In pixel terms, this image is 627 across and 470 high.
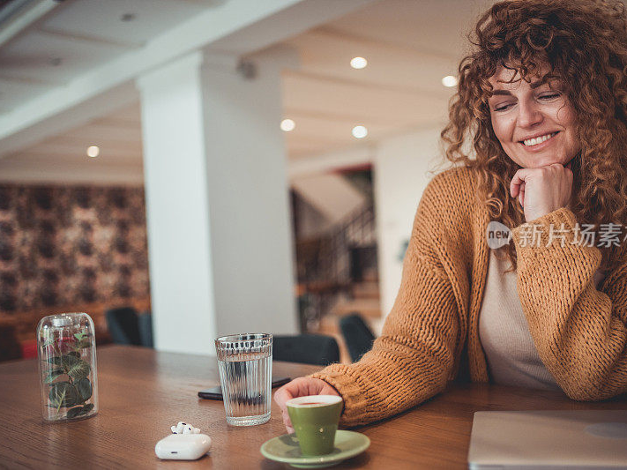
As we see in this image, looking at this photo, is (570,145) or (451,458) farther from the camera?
(570,145)

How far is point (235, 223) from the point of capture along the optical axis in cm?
371

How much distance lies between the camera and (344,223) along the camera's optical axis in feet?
38.6

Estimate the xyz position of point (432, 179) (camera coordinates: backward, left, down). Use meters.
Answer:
(-1.30, -0.25, -0.12)

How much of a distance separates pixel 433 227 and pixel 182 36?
9.26 ft

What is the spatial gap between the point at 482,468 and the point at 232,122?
3.30 m

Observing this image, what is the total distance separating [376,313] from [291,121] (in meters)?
3.34

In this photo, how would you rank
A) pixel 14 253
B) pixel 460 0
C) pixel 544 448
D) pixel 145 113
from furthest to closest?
pixel 14 253
pixel 145 113
pixel 460 0
pixel 544 448

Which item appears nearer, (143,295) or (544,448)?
(544,448)

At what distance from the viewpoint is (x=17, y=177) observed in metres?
8.09

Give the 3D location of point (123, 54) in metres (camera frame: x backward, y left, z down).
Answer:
(-4.05, 1.24, -1.18)

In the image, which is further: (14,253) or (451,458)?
(14,253)

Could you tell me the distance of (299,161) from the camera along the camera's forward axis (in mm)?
9524

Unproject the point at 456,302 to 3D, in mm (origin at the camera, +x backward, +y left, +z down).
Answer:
(-1196, -278, 131)

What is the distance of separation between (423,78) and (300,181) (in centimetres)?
549

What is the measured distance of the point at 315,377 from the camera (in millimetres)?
947

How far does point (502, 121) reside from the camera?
117cm

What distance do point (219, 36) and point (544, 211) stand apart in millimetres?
2705

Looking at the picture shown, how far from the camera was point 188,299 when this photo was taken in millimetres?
3749

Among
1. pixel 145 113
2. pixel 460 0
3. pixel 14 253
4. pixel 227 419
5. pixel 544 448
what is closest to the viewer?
pixel 544 448

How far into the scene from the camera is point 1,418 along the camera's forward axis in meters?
1.20

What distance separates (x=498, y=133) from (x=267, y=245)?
2794 millimetres

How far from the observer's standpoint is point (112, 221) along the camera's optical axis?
29.5 feet
